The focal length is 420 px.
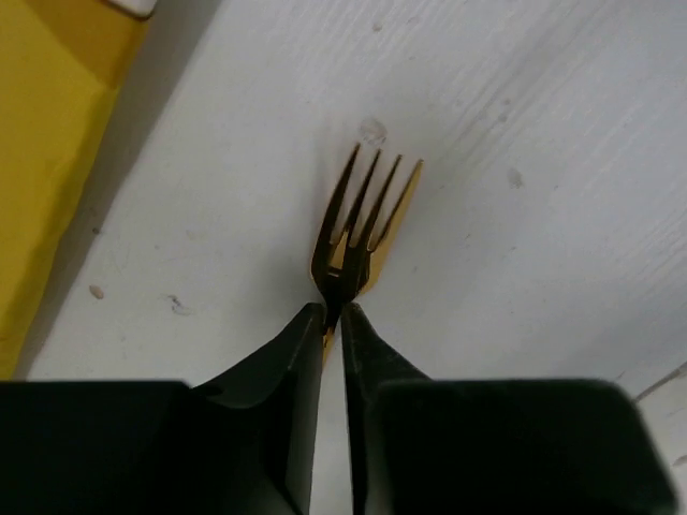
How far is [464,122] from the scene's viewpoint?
118 millimetres

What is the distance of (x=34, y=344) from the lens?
0.152m

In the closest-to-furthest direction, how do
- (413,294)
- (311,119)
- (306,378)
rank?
(306,378), (311,119), (413,294)

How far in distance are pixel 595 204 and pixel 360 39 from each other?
0.088 m

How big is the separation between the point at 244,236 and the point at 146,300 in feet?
0.144

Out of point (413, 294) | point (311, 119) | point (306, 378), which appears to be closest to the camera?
point (306, 378)

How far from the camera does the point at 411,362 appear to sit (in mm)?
163

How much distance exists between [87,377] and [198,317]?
0.055 meters

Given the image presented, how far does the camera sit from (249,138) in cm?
11.8

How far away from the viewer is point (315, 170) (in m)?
0.123

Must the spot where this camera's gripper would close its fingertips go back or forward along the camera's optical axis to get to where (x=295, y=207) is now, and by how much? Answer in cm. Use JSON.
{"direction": "back", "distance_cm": 2.0}

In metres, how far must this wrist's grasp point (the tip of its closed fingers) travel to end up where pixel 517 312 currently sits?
0.068

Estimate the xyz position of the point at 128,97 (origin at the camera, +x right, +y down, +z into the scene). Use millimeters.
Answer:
(-58, -44, 110)

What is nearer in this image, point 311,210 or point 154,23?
point 154,23

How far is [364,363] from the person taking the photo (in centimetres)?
8.9

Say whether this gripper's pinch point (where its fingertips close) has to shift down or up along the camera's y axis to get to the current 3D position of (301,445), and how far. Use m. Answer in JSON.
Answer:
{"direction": "down", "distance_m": 0.019}

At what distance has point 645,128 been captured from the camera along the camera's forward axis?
120mm

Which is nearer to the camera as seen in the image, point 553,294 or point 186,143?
point 186,143

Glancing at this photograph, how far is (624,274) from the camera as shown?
0.478 feet

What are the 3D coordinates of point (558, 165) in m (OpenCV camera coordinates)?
(0.064, -0.029, 0.125)

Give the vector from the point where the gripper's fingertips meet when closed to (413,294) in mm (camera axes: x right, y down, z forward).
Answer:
(29, -5, -3)

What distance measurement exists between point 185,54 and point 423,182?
74mm

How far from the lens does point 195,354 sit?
0.517ft

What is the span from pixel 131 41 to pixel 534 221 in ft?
0.401

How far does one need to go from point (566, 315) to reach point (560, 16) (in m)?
0.099

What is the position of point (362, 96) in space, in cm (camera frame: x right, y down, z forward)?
(0.4, -4.5, 11.4)
